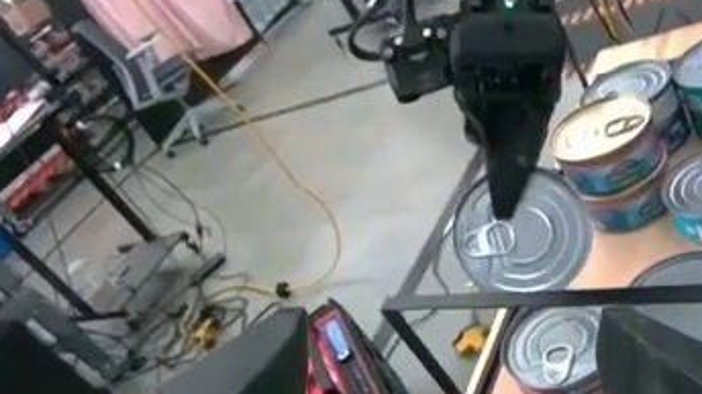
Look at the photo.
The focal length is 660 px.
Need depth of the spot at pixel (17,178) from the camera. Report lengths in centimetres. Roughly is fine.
297 cm
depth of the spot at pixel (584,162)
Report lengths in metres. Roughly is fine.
0.51 m
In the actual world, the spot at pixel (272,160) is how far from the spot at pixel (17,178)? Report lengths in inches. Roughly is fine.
54 in
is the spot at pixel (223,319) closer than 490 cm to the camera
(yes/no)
yes
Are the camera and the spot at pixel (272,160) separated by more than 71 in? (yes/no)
yes
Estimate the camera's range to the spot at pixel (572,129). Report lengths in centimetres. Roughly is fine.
55 cm
